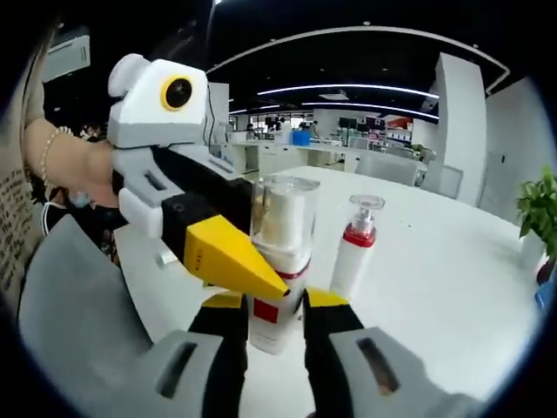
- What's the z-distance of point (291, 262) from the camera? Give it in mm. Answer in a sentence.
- Seen from the camera, point (291, 262) lies at a depth of 77 millimetres.
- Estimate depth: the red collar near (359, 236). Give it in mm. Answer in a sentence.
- The red collar near (359, 236) lies at roughly 181 millimetres from the camera.
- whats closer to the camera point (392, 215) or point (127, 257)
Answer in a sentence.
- Between point (392, 215) and point (127, 257), the one more in the foreground is point (127, 257).
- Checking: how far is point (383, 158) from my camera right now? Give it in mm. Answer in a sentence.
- Looking through the camera, point (383, 158) is about 1102 millimetres away.
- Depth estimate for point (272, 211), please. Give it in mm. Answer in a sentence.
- The camera is separated from point (272, 211) by 73 millimetres.
